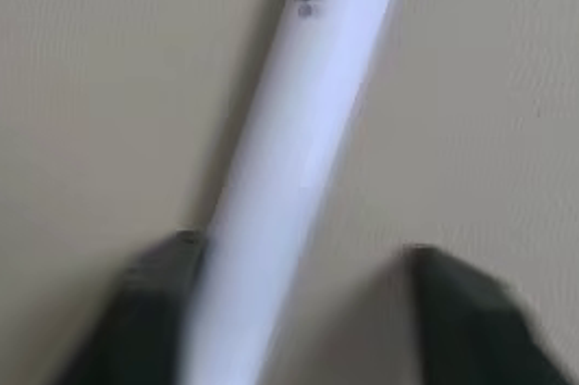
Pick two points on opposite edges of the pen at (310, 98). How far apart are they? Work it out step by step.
Physical span ≈ 1.4 cm
Edge pixels: (260, 81), (351, 112)
Span in the image = √((351 − 260)² + (112 − 81)²) = 96 px
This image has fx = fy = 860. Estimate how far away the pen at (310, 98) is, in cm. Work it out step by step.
Distance from the camera = focal length × physical span ÷ span in the image = 860 × 1.4 ÷ 96 = 12.5 cm
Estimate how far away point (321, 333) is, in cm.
14.3
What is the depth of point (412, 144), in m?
0.135
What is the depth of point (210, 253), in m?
0.134
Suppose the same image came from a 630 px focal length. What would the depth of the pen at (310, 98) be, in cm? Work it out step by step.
Distance from the camera = focal length × physical span ÷ span in the image = 630 × 1.4 ÷ 96 = 9.2 cm
